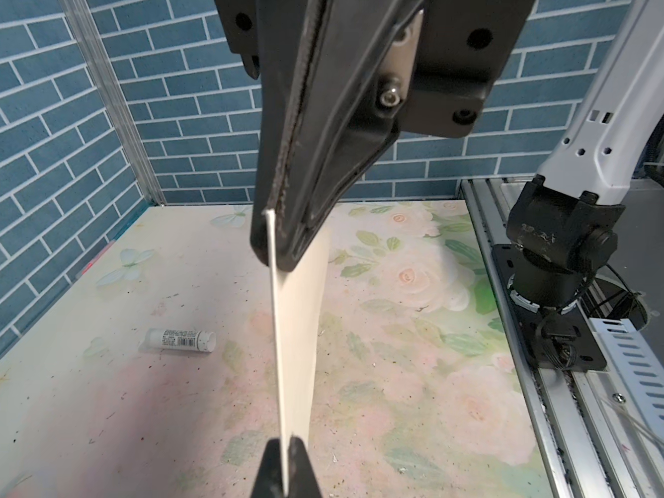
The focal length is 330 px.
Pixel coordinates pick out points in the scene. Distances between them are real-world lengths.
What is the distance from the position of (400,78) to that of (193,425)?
1.278 ft

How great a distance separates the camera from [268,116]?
0.08 meters

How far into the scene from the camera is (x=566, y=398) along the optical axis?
38.0cm

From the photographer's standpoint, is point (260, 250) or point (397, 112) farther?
point (397, 112)

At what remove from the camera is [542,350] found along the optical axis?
0.41 metres

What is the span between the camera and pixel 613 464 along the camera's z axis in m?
0.33

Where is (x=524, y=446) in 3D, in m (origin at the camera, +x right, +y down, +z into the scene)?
(0.179, 0.176, 0.344)

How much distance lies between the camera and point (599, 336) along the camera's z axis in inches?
17.13

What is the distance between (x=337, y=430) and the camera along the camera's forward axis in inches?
13.92

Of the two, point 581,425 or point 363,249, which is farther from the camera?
point 363,249

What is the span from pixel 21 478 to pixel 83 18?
0.73 metres

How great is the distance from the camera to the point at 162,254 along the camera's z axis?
615 mm

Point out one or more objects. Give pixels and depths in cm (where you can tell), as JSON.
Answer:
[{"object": "letter", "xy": [298, 346]}, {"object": "white cylindrical glue stick", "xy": [185, 340], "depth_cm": 42.7}]

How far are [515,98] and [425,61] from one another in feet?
2.00

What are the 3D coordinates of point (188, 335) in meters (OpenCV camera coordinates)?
(-0.199, 0.111, 0.429)

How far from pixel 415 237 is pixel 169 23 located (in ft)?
1.93

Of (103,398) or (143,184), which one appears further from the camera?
(143,184)

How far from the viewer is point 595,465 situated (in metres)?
0.33
